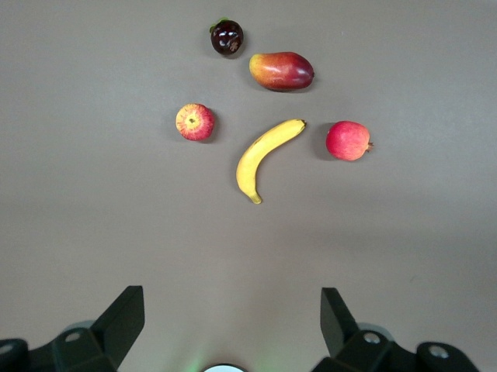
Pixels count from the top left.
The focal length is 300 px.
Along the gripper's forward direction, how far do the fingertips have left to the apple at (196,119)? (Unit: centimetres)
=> 40.6 centimetres
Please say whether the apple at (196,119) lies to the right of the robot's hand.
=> no
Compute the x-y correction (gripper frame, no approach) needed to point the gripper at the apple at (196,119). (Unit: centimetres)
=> left 9.2 centimetres, up 15.6 centimetres
